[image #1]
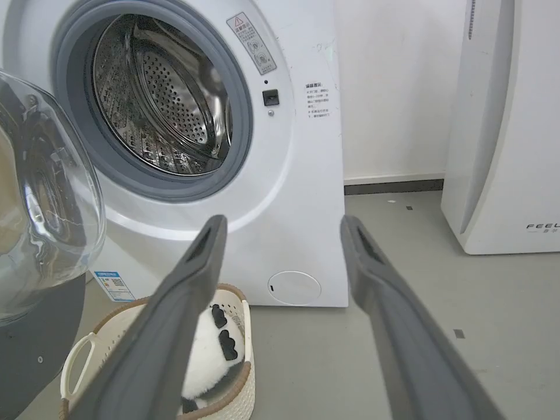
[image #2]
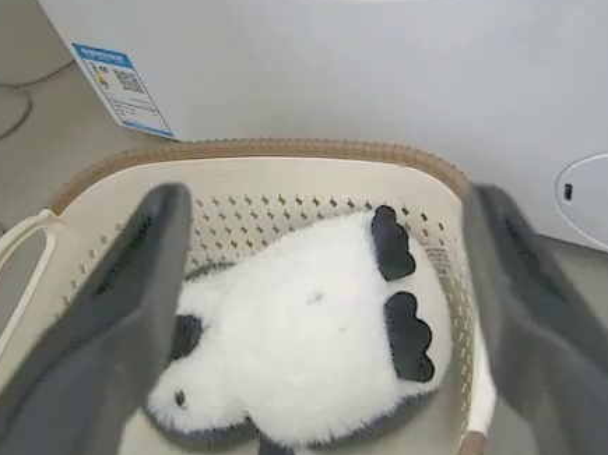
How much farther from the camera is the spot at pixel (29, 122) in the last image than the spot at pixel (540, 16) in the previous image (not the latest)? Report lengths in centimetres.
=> 38.1 cm
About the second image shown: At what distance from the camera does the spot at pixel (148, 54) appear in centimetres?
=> 55.9 cm
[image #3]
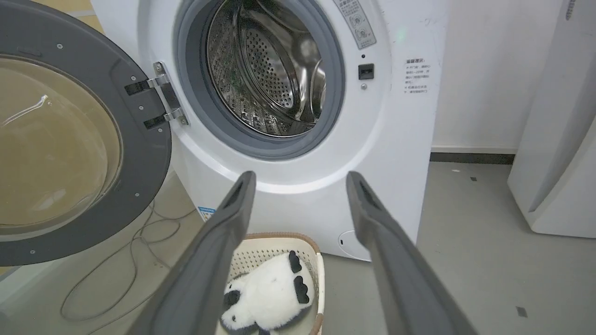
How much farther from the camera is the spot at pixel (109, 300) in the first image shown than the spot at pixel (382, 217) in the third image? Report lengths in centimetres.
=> 71.4 cm
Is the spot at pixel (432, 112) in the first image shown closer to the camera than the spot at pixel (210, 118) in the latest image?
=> no
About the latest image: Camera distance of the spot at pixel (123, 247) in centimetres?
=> 81.6 cm
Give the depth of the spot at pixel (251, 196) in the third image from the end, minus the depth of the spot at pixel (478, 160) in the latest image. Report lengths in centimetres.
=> -30.9 cm
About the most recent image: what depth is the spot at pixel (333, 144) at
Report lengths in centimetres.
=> 42.8 cm
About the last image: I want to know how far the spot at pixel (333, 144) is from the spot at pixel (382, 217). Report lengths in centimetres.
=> 35.0 cm
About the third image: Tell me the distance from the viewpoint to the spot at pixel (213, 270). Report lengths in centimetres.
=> 6.6 cm
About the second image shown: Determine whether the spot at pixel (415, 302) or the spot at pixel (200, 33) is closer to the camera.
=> the spot at pixel (415, 302)
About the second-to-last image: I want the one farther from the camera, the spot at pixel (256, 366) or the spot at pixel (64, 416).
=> the spot at pixel (256, 366)
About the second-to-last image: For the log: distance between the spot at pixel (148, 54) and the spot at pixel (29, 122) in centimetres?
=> 30.0 cm
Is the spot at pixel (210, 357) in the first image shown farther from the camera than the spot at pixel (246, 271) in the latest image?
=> no
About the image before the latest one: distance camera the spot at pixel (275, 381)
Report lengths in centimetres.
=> 41.0 cm
